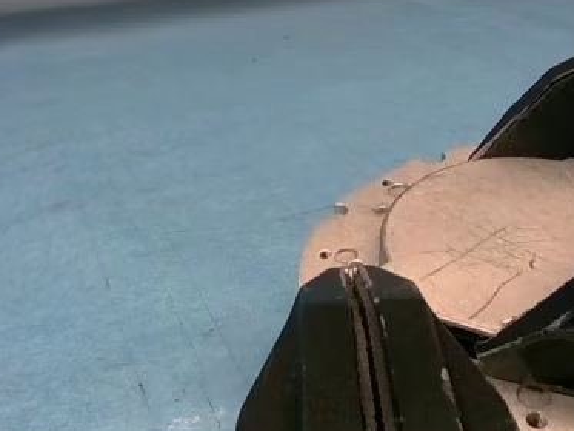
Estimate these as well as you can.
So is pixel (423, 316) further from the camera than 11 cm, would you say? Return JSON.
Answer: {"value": false}
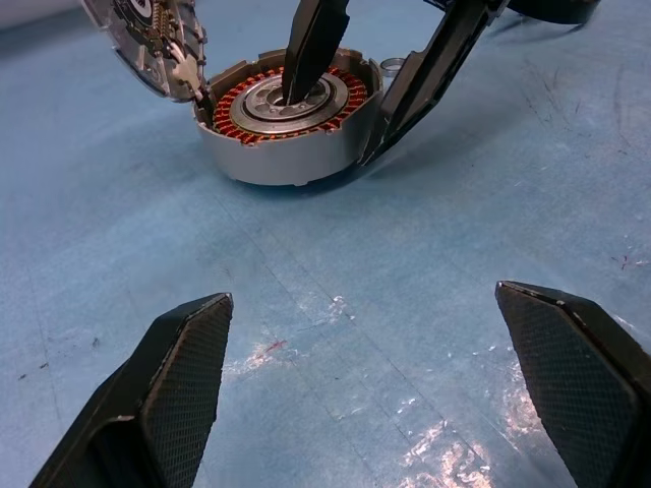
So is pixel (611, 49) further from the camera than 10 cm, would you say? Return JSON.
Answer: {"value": true}
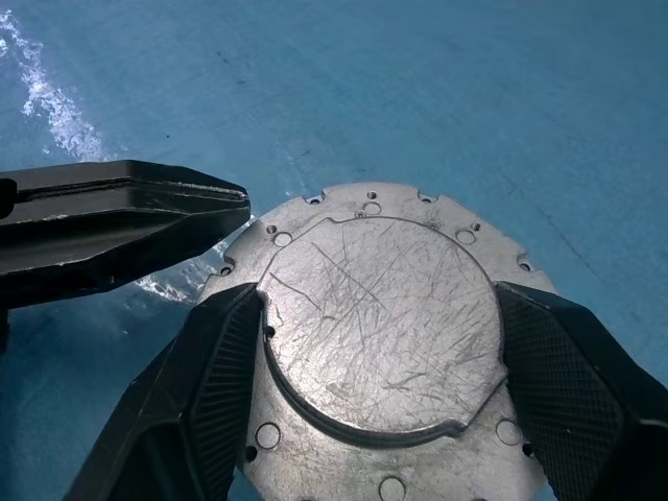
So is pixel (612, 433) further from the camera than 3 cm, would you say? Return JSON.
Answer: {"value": true}
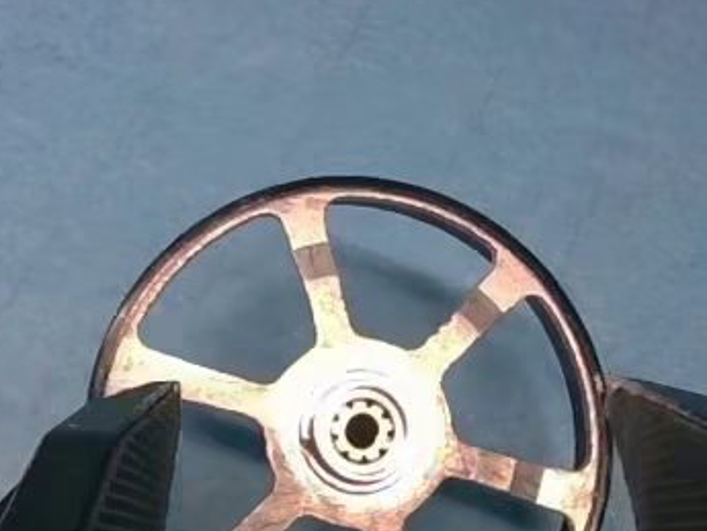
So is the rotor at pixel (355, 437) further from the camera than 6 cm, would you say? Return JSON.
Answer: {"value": true}
